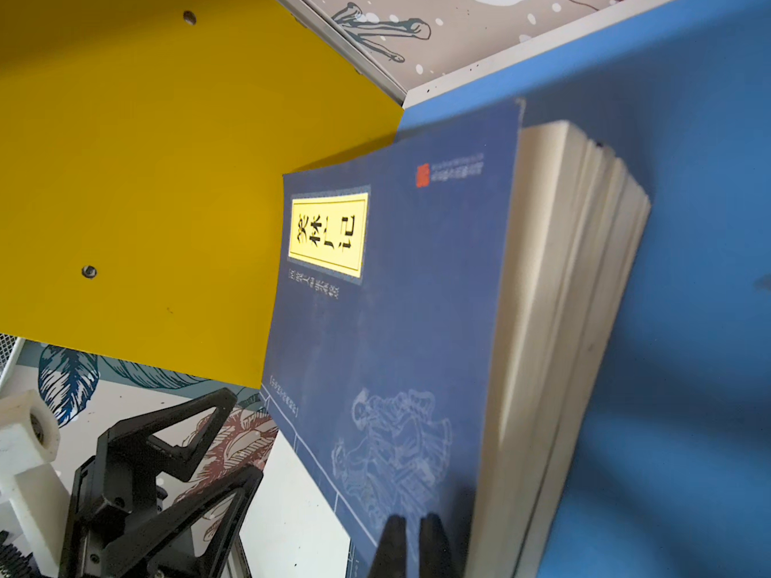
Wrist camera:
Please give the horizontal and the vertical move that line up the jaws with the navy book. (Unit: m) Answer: Left by 0.009 m, up by 0.020 m
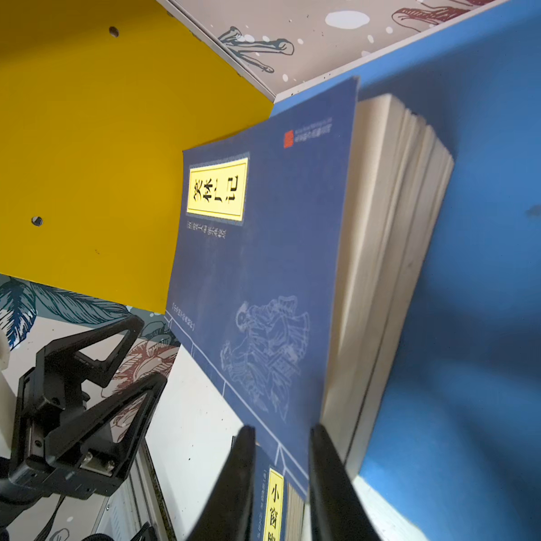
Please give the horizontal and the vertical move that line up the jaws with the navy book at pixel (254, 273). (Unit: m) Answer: Left by 0.011 m, up by 0.021 m
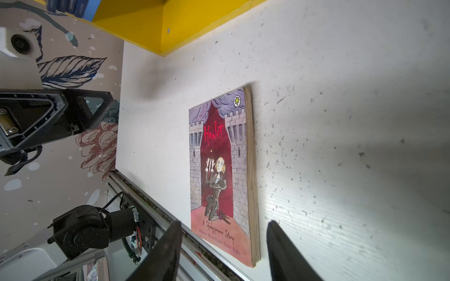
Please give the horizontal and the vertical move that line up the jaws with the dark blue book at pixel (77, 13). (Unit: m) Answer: Left by 0.218 m, up by 0.138 m
